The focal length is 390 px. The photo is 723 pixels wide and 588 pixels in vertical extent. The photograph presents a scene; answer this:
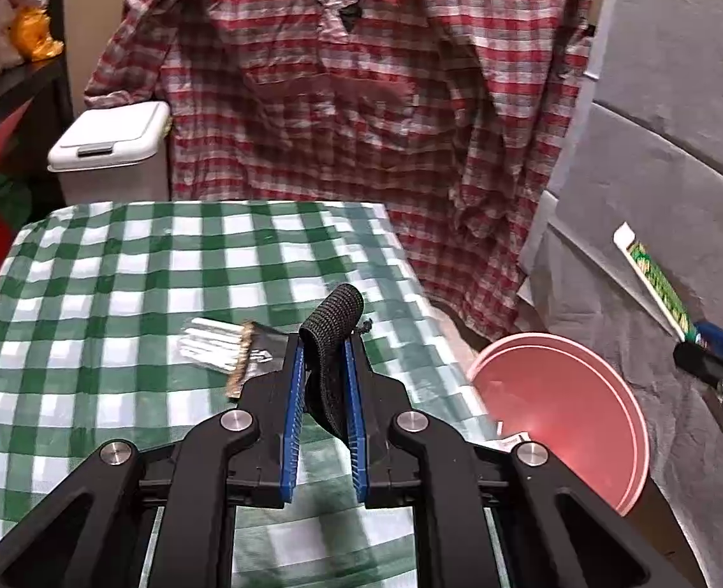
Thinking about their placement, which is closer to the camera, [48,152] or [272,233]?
[272,233]

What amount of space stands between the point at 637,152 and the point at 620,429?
335 mm

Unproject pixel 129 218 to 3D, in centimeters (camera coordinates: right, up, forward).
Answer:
(-27.6, 8.4, 40.2)

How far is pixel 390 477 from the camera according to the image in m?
0.070

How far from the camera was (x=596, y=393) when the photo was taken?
42.8cm

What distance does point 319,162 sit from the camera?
0.746 meters

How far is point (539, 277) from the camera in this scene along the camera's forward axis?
1.868ft

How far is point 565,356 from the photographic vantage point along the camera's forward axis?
17.47 inches

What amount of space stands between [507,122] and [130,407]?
0.554 m

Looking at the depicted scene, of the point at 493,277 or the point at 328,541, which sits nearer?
the point at 328,541

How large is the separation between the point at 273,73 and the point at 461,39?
34.9cm

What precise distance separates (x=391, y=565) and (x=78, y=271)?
0.396 m

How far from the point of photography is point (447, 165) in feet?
2.165

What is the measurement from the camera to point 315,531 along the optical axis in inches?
8.96

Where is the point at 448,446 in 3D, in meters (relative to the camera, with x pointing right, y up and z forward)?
(0.018, -0.031, 0.075)

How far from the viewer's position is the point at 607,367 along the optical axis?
41.5cm

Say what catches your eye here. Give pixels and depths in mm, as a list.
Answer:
- red plaid shirt (358, 87): 592 mm
- basin (561, 405): 472 mm
- tube (653, 284): 376 mm
- green checked table (101, 292): 327 mm
- white lidded bin (111, 150): 474 mm
- black woven strap (333, 325): 119 mm

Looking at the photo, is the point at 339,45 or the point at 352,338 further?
the point at 339,45
